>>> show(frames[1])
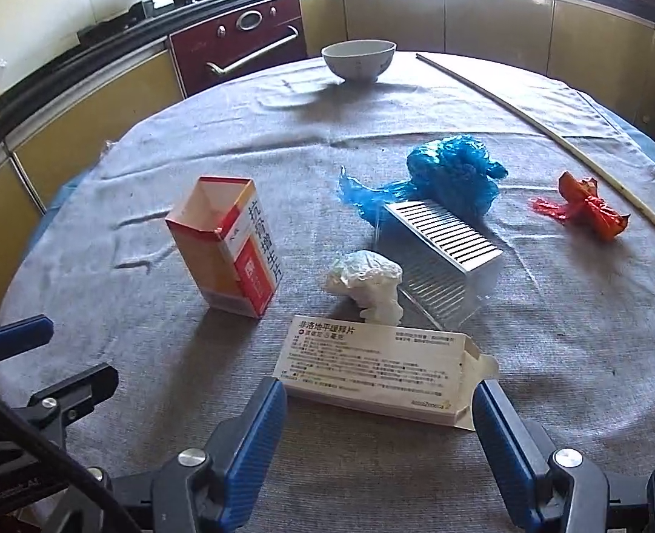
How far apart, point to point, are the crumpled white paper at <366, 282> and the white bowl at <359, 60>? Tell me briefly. Around 16.5 inches, point to point.
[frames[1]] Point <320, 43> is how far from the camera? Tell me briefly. Estimated at 49.2 inches.
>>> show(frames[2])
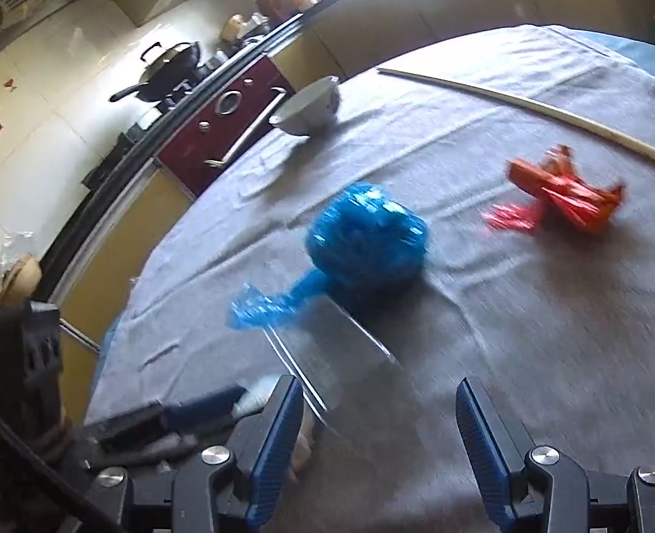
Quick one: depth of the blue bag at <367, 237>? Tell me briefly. I'd estimate 8.0 inches.
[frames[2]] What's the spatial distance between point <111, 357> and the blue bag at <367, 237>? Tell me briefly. Around 19.7 inches, point to point.
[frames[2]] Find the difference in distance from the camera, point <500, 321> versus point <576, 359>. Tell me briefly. 1.5 inches farther.
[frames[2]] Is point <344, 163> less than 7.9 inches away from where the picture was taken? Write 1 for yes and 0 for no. 0
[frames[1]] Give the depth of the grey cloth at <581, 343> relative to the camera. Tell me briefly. Around 7.5 inches.
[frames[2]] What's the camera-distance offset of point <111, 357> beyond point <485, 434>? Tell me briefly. Point <111, 357> sits 16.7 inches further back.
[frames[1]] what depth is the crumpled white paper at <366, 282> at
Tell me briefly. Close to 8.0 inches.
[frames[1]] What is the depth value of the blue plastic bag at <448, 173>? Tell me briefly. It's about 9.7 inches away.
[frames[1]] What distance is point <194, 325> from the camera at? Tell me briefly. Depth: 10.0 inches.
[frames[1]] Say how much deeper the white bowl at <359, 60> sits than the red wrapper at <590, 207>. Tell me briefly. by 9.6 inches
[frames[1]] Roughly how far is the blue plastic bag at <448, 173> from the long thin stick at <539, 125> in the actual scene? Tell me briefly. About 9.5 inches, straight-line.
